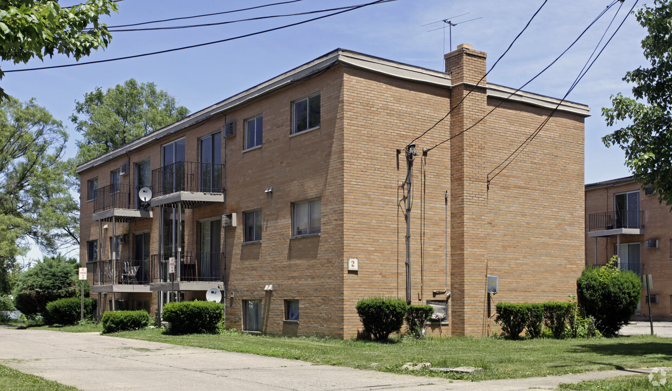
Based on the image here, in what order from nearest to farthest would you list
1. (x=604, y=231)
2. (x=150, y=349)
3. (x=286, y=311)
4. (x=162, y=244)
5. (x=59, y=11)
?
1. (x=59, y=11)
2. (x=150, y=349)
3. (x=286, y=311)
4. (x=162, y=244)
5. (x=604, y=231)

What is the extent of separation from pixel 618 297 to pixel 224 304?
41.6 feet

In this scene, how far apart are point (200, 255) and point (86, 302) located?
8945 millimetres

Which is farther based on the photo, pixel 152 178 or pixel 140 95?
pixel 140 95

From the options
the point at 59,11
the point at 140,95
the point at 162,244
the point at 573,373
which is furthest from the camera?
the point at 140,95

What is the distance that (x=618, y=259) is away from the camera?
38188mm

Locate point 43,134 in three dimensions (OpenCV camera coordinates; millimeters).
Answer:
(-19897, -4141, 47469)

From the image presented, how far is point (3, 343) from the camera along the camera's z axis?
1977 centimetres

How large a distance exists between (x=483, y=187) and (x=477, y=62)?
3.81 meters

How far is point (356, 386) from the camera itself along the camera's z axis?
35.3ft

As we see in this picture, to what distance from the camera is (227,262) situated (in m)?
23.7

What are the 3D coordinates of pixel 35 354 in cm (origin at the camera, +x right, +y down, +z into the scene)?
(-689, 366, 1602)

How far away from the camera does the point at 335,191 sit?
1909cm

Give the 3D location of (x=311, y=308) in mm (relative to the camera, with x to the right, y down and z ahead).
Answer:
(-696, 3188, 19719)

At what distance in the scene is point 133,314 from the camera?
2438 cm

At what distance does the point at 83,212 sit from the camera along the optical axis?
36688mm

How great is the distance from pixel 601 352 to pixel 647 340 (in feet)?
15.1

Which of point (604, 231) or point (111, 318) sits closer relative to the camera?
point (111, 318)

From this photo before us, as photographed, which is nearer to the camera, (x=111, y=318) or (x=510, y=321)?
(x=510, y=321)

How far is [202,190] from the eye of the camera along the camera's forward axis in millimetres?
25109

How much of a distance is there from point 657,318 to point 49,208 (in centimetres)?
3746

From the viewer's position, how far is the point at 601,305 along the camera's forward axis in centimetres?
2173

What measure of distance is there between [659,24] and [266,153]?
11.8 m
